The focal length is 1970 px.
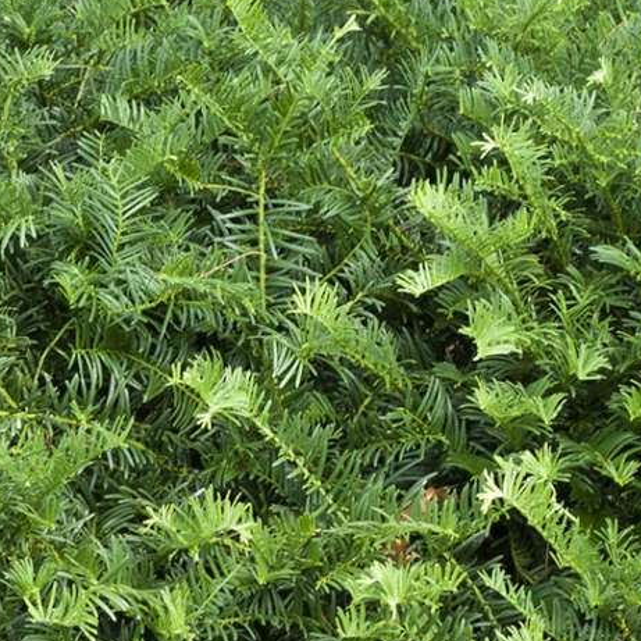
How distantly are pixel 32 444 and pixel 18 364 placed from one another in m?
0.26

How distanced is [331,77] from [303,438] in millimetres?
483

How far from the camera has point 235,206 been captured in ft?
8.85

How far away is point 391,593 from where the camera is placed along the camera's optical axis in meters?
2.29

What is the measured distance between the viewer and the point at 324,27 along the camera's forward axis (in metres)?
2.84

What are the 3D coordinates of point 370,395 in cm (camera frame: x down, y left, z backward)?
(10, -7, -258)

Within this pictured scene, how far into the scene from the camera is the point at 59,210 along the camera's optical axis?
8.43ft

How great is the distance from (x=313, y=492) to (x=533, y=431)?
0.99 feet

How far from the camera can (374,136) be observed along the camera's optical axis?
2736 mm

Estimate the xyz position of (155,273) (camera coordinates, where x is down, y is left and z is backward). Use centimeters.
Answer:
(-6, 21, -254)

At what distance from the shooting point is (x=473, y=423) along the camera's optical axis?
8.62ft

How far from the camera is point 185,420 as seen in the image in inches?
101

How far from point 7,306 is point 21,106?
29cm

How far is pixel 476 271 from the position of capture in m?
2.52

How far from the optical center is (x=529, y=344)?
2507 mm

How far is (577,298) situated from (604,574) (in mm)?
383

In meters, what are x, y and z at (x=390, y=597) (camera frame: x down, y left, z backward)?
(0.32, -0.08, -2.28)

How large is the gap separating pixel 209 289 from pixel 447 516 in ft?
1.37

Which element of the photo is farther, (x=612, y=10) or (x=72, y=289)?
(x=612, y=10)
